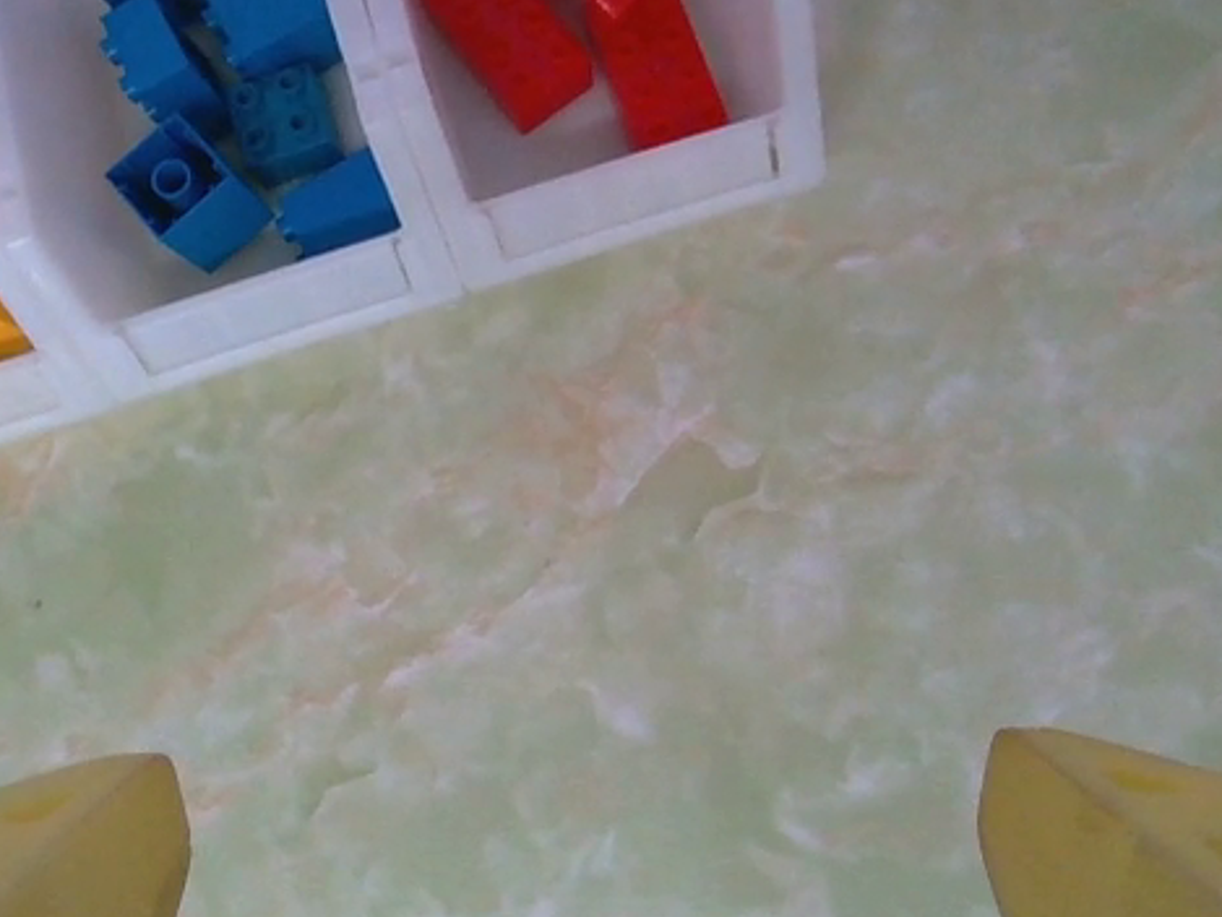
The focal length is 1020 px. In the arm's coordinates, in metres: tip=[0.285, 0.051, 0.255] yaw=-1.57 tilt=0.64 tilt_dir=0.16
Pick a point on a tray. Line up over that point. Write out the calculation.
Tray: at (634, 204)
Going straight down, the gripper lands at: (669, 650)
Gap right in the image ~ -0.003 m
Gap up in the image ~ 0.138 m
Image right, in the arm's axes = (cos(yaw), sin(yaw)) = (cos(-1.57), sin(-1.57)) = (0.001, -1.000)
Image up, in the arm's axes = (-sin(yaw), cos(yaw)) = (1.000, 0.001)
Move = gap right * image right + gap up * image up = -0.003 * (0.001, -1.000) + 0.138 * (1.000, 0.001) = (0.138, 0.003) m
Goal = tip + move = (0.285, 0.051) + (0.138, 0.003) = (0.423, 0.054) m
Length of the move = sqrt(0.138**2 + 0.003**2) = 0.138 m
Already lined up (within 0.02 m)? 0.138 >= 0.02, so no
